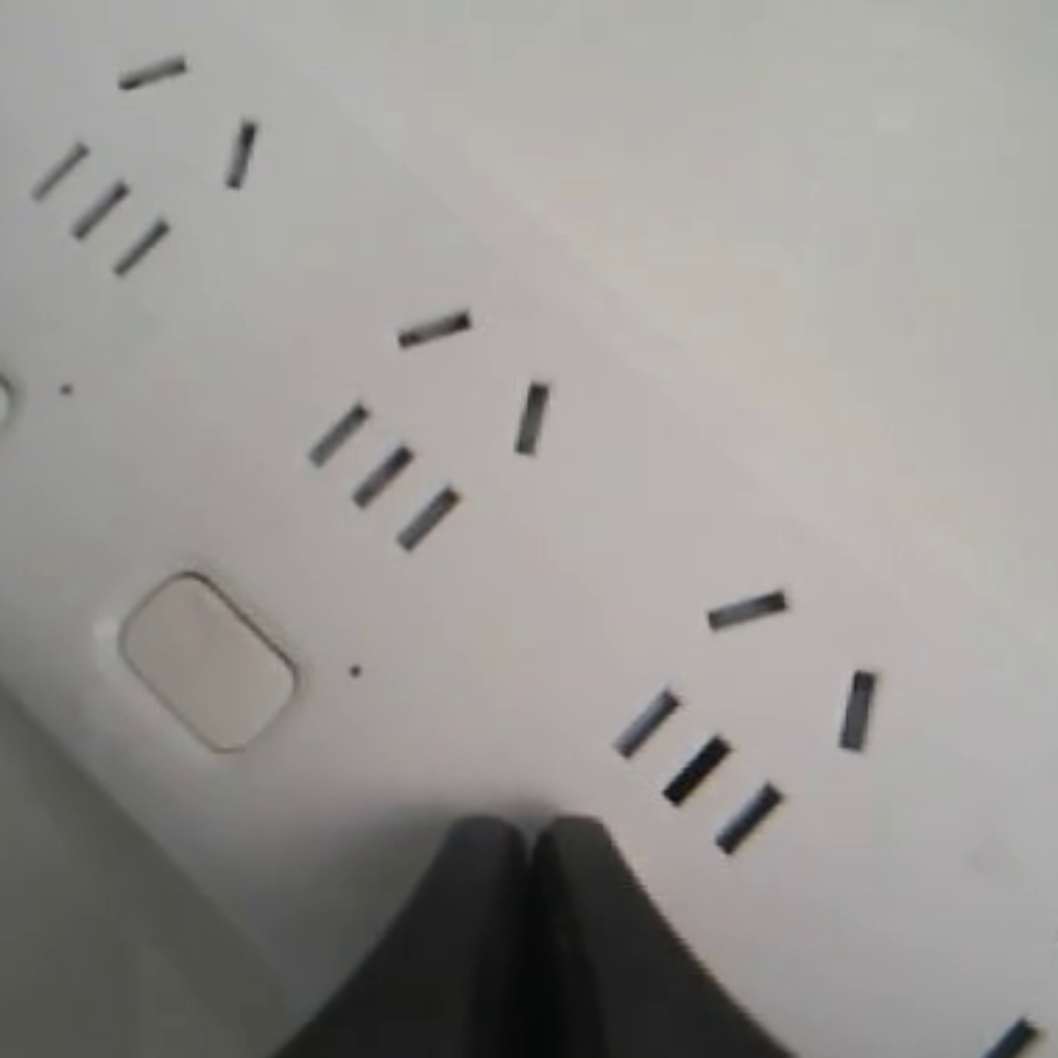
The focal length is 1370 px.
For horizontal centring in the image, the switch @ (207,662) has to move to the right.
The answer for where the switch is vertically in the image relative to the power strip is down.
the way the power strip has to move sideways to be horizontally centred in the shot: right.
